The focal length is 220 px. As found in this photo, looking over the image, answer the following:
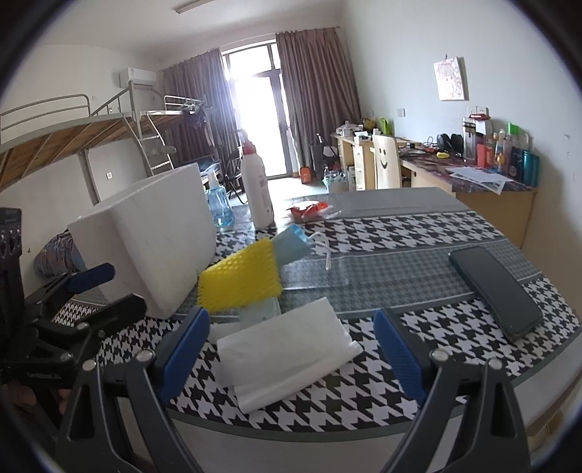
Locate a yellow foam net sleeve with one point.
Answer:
(239, 278)

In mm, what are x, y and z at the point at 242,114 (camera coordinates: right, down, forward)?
(-861, -2316, 3315)

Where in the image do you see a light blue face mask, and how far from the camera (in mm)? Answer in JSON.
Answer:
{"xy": [293, 241], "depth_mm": 243}

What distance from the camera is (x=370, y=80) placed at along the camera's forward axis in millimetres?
2171

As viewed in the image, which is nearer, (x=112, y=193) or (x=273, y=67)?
(x=112, y=193)

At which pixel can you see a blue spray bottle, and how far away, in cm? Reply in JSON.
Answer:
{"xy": [218, 202], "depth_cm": 46.1}

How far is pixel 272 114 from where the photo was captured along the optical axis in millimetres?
3327

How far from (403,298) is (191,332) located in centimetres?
21.8

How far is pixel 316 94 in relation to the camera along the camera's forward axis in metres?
2.981

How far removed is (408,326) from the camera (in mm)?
191

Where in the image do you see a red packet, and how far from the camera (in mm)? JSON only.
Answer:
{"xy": [309, 211], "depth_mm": 419}

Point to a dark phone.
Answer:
[496,291]

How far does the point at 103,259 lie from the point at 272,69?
13.321 feet

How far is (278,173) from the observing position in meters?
3.869

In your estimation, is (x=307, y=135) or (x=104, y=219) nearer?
(x=104, y=219)

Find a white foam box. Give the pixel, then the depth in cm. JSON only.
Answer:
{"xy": [152, 237], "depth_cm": 22.3}

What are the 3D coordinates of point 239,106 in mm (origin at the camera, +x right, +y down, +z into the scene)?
(-906, -2461, 3238)

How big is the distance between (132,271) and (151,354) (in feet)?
0.615

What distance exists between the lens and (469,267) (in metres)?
0.218

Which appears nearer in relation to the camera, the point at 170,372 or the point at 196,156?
the point at 170,372

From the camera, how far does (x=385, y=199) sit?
47.7cm

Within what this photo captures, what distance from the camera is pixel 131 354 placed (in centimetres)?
19.7

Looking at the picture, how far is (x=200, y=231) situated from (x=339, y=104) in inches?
145.70
